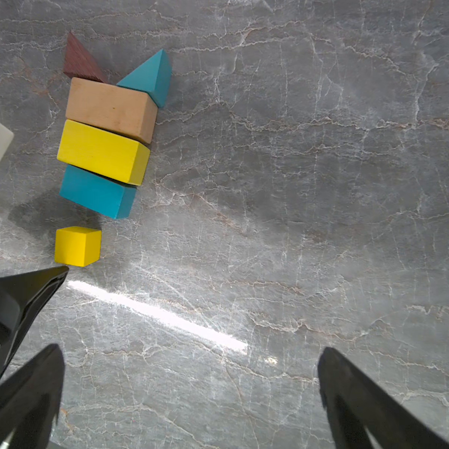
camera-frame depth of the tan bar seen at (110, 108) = 18.7 centimeters
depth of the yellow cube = 19.9 centimeters
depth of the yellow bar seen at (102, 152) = 18.8 centimeters
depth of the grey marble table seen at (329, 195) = 19.6 centimeters
